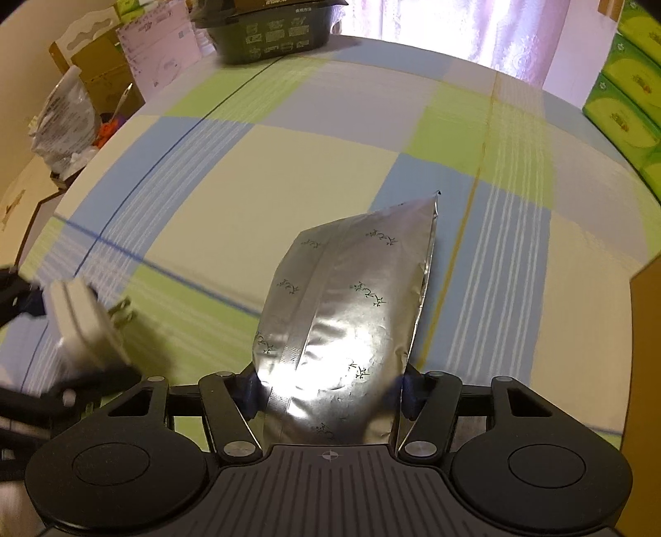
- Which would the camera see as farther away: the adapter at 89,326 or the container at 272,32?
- the container
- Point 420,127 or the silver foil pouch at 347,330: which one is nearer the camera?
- the silver foil pouch at 347,330
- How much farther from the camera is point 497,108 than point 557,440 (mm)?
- 235 mm
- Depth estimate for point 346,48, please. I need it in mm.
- 355 mm
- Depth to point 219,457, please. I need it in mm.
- 55 mm
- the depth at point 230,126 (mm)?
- 278 mm
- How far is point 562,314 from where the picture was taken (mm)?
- 177 mm
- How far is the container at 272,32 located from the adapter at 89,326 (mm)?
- 405 mm
